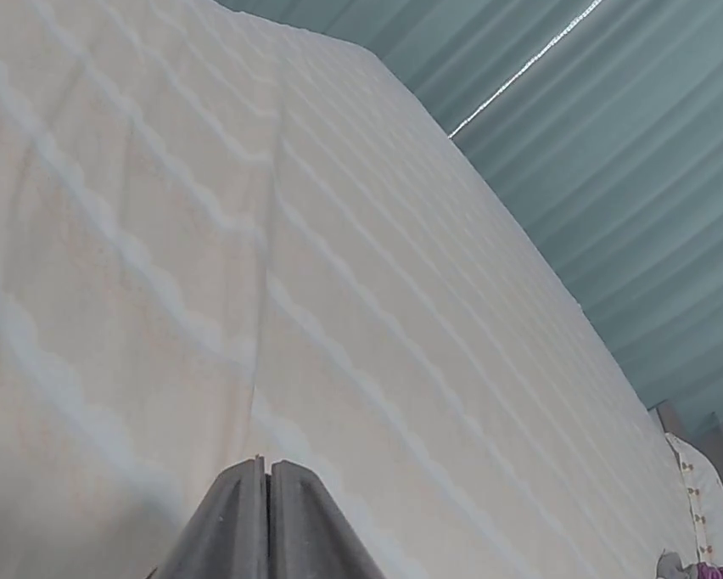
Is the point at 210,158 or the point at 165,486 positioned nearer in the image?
the point at 165,486

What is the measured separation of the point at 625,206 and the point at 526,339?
1.07m

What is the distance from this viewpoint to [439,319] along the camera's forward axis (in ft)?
1.38

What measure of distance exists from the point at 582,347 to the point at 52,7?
1037mm

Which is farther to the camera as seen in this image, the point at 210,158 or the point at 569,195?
the point at 569,195

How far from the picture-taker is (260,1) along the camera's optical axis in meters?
1.42

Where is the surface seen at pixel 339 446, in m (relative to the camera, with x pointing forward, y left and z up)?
(0.238, 0.010, -0.087)

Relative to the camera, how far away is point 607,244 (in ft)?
4.74

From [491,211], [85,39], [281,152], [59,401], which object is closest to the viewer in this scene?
[59,401]

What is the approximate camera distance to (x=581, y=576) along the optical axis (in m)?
0.39

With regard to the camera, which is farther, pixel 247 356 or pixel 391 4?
pixel 391 4

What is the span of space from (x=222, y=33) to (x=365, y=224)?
29.1 centimetres

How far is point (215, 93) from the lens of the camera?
1.144 feet

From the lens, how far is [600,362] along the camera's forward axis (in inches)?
40.09

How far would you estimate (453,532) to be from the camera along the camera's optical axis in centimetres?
27.4

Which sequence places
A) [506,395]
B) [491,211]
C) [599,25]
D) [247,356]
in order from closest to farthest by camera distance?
1. [247,356]
2. [506,395]
3. [491,211]
4. [599,25]

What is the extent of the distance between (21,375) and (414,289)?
336mm

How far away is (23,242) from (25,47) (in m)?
0.16

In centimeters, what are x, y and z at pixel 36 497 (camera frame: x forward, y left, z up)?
(11.5, 10.4, -7.4)

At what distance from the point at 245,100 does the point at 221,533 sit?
39.4 centimetres

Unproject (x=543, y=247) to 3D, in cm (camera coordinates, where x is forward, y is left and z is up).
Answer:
(148.8, -62.8, 13.5)

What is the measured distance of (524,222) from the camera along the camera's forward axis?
4.825 ft

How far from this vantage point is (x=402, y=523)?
0.24 m
